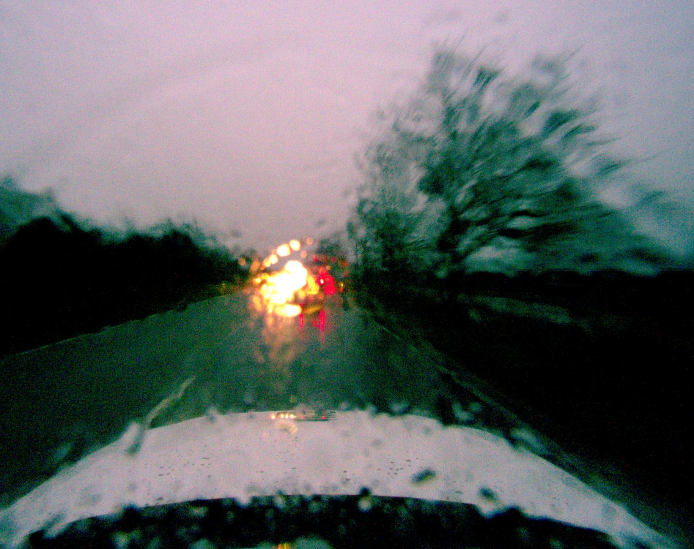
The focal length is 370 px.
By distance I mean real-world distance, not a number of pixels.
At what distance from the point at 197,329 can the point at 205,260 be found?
28.3 metres

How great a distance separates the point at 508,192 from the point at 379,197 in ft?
55.3

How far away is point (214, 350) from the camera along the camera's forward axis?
731 centimetres

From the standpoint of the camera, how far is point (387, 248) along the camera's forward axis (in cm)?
2847

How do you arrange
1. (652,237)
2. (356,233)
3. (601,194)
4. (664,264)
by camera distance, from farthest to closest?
(356,233) > (601,194) > (652,237) > (664,264)

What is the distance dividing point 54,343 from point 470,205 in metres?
12.7

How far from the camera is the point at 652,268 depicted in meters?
7.45

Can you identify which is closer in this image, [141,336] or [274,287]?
[141,336]

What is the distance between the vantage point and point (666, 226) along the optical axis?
1070 centimetres

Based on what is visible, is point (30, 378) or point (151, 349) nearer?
point (30, 378)

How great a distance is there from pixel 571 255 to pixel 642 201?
247 centimetres

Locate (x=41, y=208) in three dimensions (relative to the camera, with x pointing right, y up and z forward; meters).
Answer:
(-12.38, 2.65, 13.41)

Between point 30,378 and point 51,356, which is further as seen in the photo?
point 51,356

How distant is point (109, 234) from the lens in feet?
61.5

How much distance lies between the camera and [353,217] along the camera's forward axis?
39.2 m

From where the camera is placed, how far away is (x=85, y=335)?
28.1 ft

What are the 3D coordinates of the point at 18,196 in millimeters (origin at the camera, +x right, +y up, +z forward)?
(-12457, 2901, 12416)

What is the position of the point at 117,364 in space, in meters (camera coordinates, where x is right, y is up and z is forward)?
(-3.95, -1.52, 5.86)

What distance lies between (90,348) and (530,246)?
11.6m

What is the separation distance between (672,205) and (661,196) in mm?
1130

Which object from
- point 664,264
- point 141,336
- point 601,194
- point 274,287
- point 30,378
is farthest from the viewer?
point 274,287

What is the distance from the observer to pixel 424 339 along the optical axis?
8.72m

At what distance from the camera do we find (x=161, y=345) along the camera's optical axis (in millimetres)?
7312
